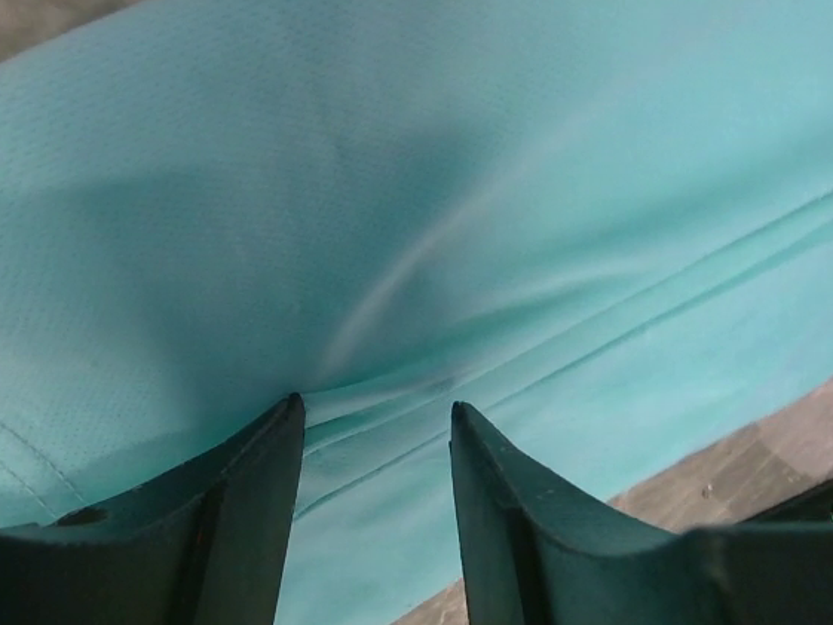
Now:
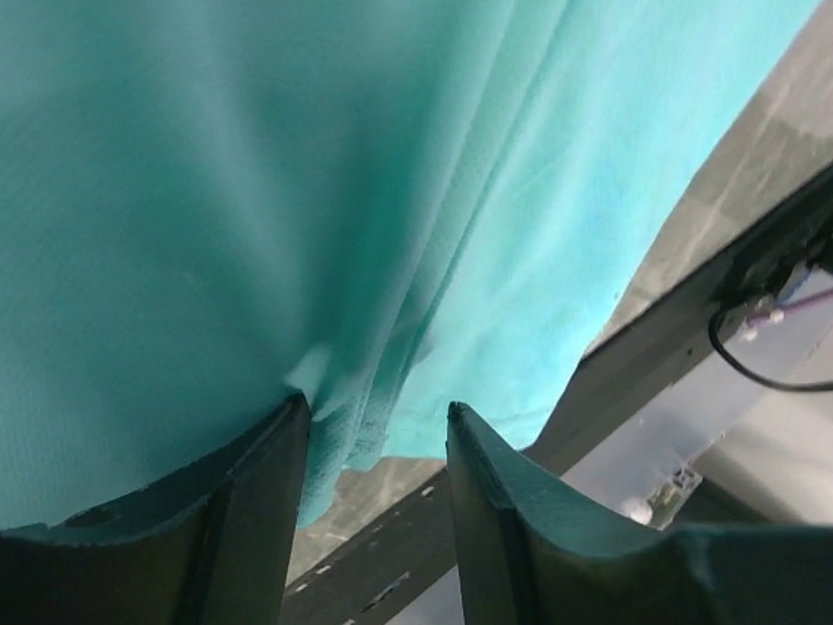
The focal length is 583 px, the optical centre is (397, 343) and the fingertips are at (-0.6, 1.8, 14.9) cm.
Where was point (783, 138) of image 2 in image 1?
[773, 473]
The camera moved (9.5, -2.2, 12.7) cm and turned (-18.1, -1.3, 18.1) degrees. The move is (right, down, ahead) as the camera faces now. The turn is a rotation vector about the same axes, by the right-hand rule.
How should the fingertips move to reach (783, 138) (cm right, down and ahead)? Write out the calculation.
In image 1: (773, 473)
Lens distortion: too large to triangulate
Depth ≈ 23.5 cm
Right of the camera ≈ 15.8 cm
Down from the camera ≈ -8.4 cm
From the fingertips = (right, down, depth) - fingertips = (15.8, -8.4, 23.5) - (-0.6, 1.8, 14.9) = (16.4, -10.2, 8.6) cm
Between the fingers? no
